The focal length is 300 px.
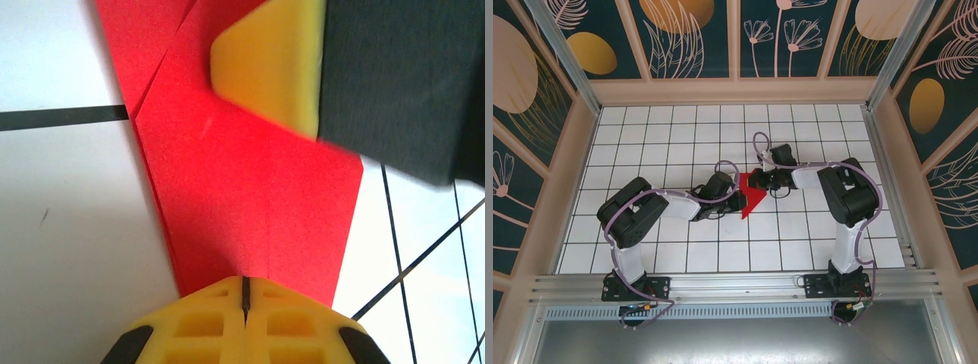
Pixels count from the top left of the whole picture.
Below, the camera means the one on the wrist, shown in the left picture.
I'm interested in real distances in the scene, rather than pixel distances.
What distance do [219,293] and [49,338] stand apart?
0.04 meters

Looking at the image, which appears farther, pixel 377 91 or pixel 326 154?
pixel 326 154

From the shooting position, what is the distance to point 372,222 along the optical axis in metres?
0.15

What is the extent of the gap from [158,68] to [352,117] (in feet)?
0.18

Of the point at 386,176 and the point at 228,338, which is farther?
the point at 386,176

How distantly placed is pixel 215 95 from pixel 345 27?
0.04 meters

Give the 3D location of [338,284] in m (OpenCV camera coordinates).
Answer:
(0.042, 0.044, 0.130)

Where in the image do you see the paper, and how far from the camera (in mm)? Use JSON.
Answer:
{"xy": [250, 189], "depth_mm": 103}

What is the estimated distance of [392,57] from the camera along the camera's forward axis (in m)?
0.06

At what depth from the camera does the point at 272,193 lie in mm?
109

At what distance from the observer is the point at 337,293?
0.424 feet

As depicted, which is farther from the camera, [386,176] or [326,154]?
[386,176]

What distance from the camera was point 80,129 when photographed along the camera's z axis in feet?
0.24

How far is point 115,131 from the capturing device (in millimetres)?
77

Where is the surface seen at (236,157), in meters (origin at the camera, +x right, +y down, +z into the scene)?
(-0.001, -0.009, 0.100)

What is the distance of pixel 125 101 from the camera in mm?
78

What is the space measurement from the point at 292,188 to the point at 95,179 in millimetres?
69

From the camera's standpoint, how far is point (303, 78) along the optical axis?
6.7 cm
